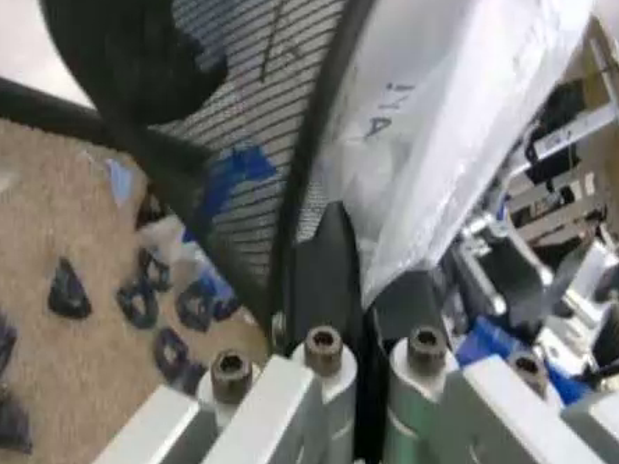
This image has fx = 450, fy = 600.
depth check: the point at 20,388 vs the point at 130,216, which is farther
Reply in plain English.
Ranking the point at 20,388 and the point at 130,216 by depth, the farther comes out as the point at 130,216.
the depth at the point at 188,329? Reply in plain English.
The range from the camera to the point at 188,329 is 0.650 meters.
How far is the point at 113,190 from where the picture was taken? Reply in plain English.
The point at 113,190 has a depth from the camera of 0.607 meters.
What depth would a depth sensor at the camera report for the point at 39,138? Reply in plain English.
The image puts the point at 39,138 at a depth of 0.536 meters.
Estimate the real-world distance between the point at 130,216 and the point at 20,388. Reply in plain English.
From the point at 130,216 to the point at 20,388 it is 0.225 meters.
